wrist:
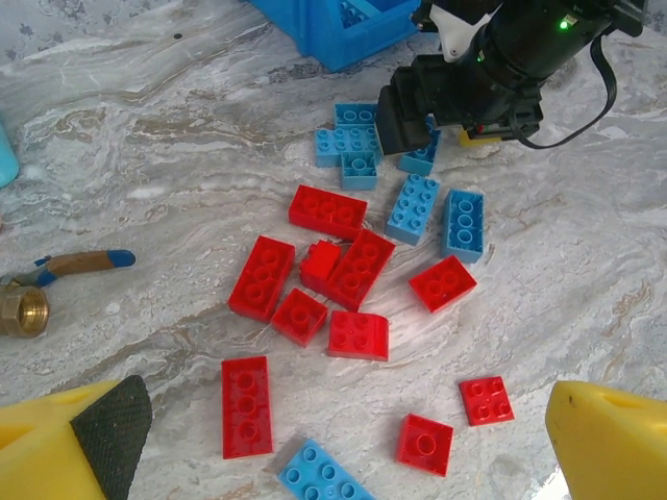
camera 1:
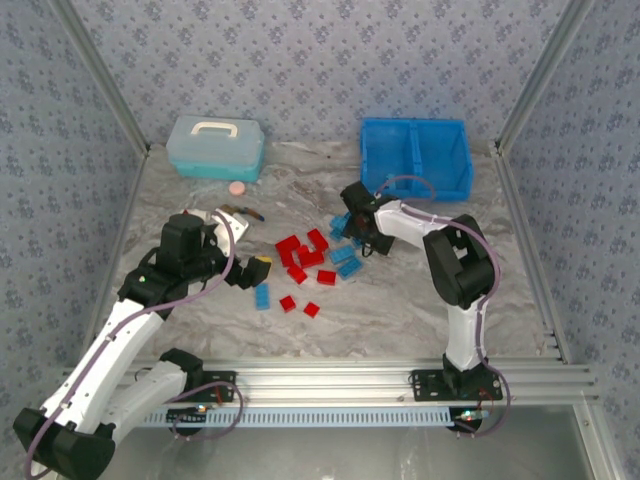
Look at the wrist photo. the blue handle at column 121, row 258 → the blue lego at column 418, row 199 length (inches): 10.2
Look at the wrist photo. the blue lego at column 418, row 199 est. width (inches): 1.3
